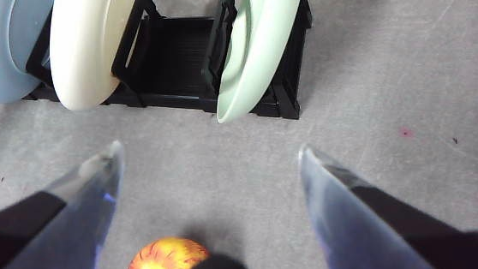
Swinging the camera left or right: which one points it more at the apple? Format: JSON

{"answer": "left"}

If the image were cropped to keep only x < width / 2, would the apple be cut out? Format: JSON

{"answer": "no"}

